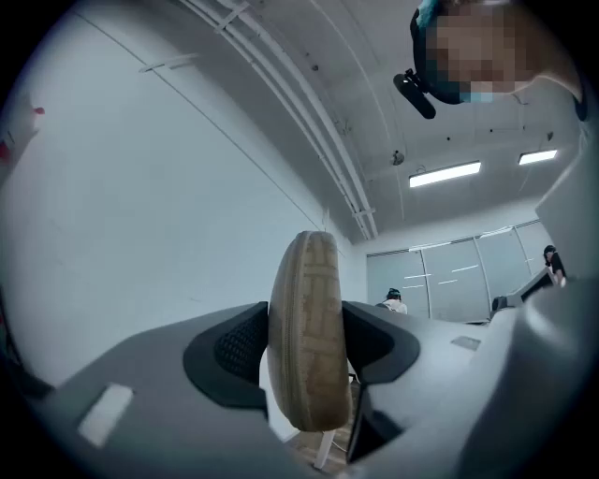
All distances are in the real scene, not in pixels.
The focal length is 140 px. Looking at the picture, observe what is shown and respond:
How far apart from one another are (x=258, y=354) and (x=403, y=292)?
8.977 ft

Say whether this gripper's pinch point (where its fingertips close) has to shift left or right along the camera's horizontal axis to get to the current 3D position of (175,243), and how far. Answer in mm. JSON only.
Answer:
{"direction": "left", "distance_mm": 616}

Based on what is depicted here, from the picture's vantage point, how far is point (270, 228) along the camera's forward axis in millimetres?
1105

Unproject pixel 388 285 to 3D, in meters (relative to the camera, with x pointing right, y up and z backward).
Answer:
(1.552, -0.847, -2.171)

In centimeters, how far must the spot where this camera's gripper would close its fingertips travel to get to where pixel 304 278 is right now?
3.5

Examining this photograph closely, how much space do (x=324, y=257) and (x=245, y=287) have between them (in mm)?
880

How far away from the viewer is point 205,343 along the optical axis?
1.83 inches

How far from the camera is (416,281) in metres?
1.939

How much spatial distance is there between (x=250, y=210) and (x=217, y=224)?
277mm

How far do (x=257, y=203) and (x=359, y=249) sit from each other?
2.327m

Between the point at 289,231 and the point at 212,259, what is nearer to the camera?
the point at 212,259

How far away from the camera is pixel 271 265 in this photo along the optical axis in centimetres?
105.5

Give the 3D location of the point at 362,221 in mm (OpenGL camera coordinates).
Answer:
(1070, 280, -2298)

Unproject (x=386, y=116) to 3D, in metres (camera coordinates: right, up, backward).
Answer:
(1.229, 1.737, -1.465)

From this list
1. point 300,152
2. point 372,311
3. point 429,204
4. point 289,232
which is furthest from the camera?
point 429,204

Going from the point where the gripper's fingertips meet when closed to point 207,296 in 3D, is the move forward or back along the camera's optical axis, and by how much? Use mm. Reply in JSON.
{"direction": "forward", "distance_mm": 530}

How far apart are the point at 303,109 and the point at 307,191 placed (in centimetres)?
90.2

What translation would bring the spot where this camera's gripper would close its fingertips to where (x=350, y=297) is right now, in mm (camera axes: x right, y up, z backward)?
(880, -1015, -2197)

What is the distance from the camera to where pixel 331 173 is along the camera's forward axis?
1604 millimetres

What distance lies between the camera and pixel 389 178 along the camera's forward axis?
91.51 inches

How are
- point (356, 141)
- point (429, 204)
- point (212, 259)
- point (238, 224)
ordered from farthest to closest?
point (429, 204)
point (356, 141)
point (238, 224)
point (212, 259)

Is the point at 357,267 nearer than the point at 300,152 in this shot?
No

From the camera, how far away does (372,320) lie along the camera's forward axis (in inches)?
2.45

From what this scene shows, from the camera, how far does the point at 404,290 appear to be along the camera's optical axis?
1.989 m

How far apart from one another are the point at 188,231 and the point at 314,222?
1335 millimetres

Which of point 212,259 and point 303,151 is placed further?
point 303,151

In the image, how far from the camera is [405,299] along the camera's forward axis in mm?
1917
